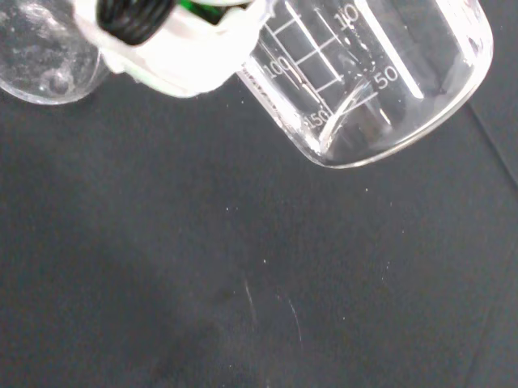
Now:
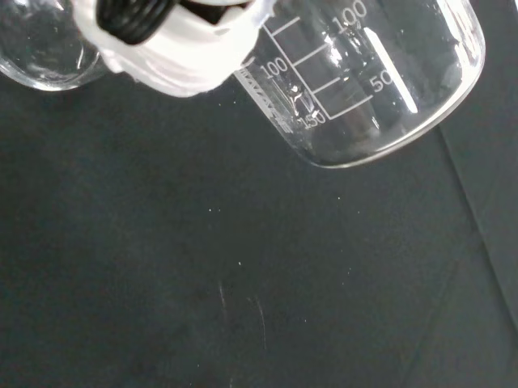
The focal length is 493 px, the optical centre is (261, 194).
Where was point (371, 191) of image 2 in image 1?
[402, 182]
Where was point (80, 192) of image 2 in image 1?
[93, 199]
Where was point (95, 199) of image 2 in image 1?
[108, 204]
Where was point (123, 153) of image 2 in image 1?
[133, 159]
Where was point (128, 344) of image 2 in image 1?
[154, 346]
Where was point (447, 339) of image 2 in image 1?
[511, 334]
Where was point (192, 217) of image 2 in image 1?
[209, 217]
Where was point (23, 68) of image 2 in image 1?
[28, 85]
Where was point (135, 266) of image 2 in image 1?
[155, 268]
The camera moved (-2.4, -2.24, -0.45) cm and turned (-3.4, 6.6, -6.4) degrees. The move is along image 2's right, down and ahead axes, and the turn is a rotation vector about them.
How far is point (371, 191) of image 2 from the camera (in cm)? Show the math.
Match in image 1: (402, 182)
Lens distortion: small
Corrected for the turn = (402, 182) rotated by (3.4, -6.6, 6.4) degrees = (345, 166)
Disparity in x = 345 − 371 = -26 px
Pixels from centre = 345 − 261 = 84 px
Depth = (focal length × move right − pixels from centre × move ahead) ÷ disparity = (493 × (-2.4) − 84 × (-0.45)) ÷ (-26) = (-1183.2 − (-37.8)) ÷ (-26) = -1145.4 ÷ (-26) = 44.1 cm
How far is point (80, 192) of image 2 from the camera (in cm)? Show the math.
Match in image 1: (93, 199)
Lens distortion: small
Corrected for the turn = (93, 199) rotated by (3.4, -6.6, 6.4) degrees = (29, 146)
Disparity in x = 29 − 80 = -51 px
Pixels from centre = 29 − 261 = -232 px
Depth = (focal length × move right − pixels from centre × move ahead) ÷ disparity = (493 × (-2.4) − (-232) × (-0.45)) ÷ (-51) = (-1183.2 − 104.4) ÷ (-51) = -1287.6 ÷ (-51) = 25.2 cm
